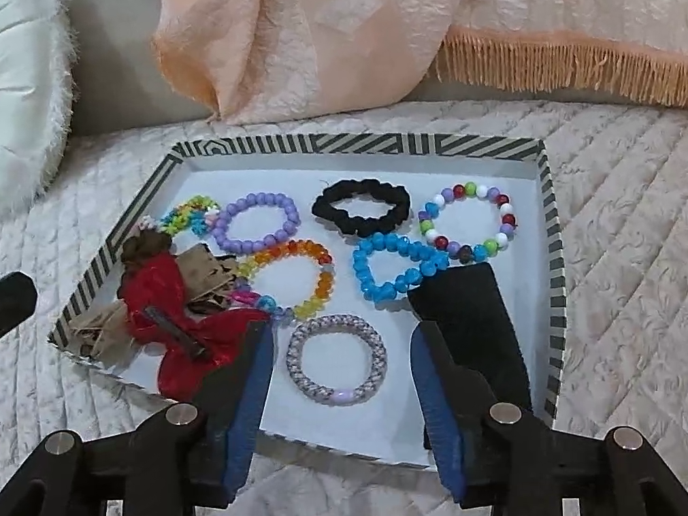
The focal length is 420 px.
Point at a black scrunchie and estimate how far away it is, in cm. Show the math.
Location: (363, 227)
Endpoints: (311, 211), (409, 205)
Apparent size = sqrt((409 - 311)^2 + (211 - 205)^2) = 98 px
True size ≈ 7.2 cm
Distance from the camera = focal length * true size / apparent size = 420 * 7.2 / 98 = 30.9 cm
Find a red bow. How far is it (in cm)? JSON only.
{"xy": [155, 286], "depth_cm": 25.7}
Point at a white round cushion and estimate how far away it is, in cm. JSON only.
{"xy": [4, 50], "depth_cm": 37.5}
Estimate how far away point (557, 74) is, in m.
0.326
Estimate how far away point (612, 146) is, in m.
0.301
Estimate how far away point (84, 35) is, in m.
0.472
